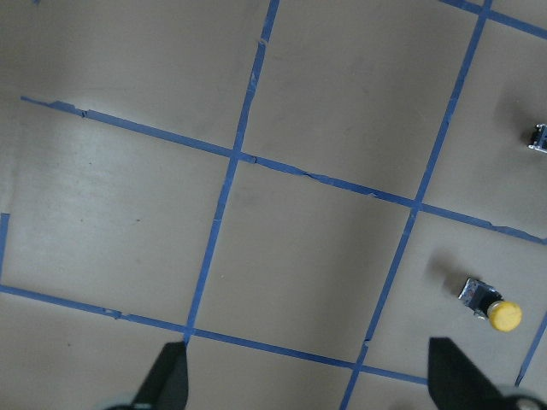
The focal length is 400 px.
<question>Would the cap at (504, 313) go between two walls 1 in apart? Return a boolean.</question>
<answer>False</answer>
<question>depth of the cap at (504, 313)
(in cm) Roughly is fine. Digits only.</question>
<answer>46</answer>
